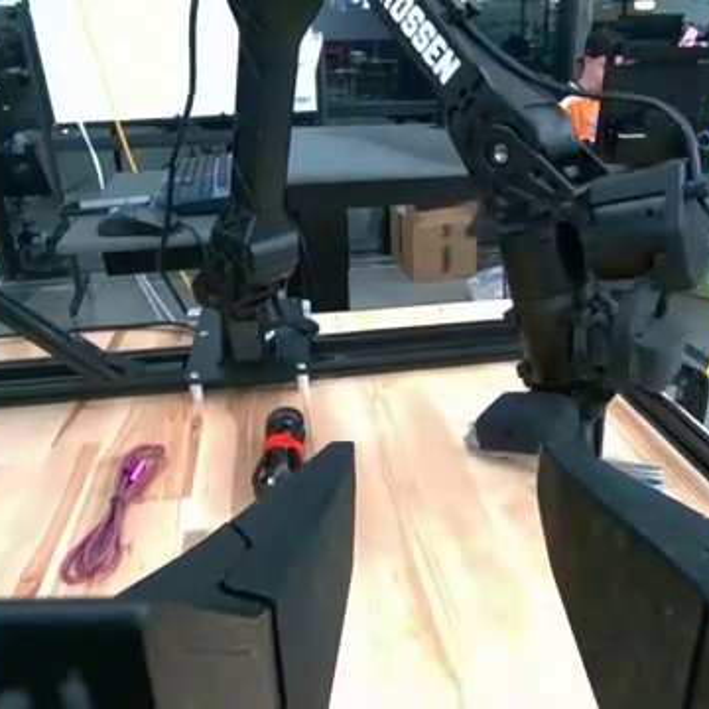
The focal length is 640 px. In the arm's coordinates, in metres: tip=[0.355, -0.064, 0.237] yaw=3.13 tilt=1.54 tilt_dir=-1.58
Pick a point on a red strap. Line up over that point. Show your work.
Red strap: pixel (284, 442)
Where the gripper would land: below the picture
Offset right in the picture: about -0.100 m
Offset up in the picture: about 0.353 m
Picture right, in the arm's axes = (cos(yaw), sin(yaw)) = (cos(3.13), sin(3.13)) = (-1.000, 0.012)
Picture up, in the arm's axes = (-sin(yaw), cos(yaw)) = (-0.012, -1.000)
Move = offset right * picture right + offset up * picture up = -0.100 * (-1.000, 0.012) + 0.353 * (-0.012, -1.000) = (0.096, -0.354) m
Goal = tip + move = (0.355, -0.064) + (0.096, -0.354) = (0.451, -0.418) m
Length of the move = sqrt(0.096^2 + (-0.354)^2) = 0.367 m
Lined up to begin with (within 0.02 m)? 0.367 >= 0.02, so no
